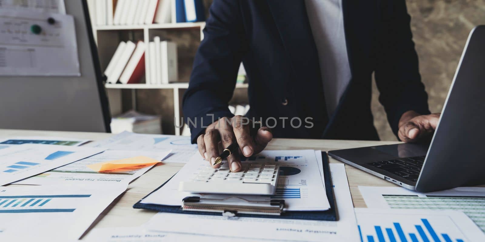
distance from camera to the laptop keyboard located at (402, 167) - 0.549 m
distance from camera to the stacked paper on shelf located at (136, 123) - 1.891 m
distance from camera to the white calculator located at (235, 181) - 0.453 m
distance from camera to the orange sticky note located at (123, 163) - 0.599 m
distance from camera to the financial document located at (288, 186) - 0.483 m
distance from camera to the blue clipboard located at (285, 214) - 0.412 m
